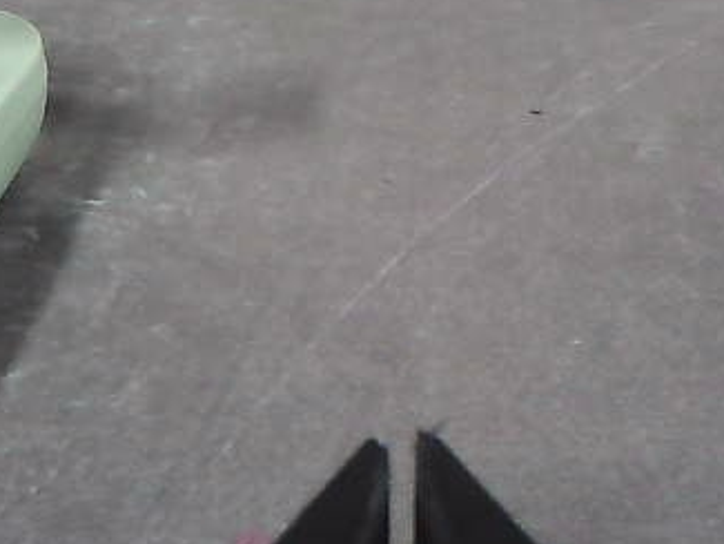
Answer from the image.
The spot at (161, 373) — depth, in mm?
307
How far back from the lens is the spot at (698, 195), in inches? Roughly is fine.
15
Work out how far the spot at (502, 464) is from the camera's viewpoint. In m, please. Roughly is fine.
0.28
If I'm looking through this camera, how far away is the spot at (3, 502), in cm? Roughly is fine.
27
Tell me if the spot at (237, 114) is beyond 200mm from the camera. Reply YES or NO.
YES.
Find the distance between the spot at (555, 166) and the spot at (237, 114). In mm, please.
141
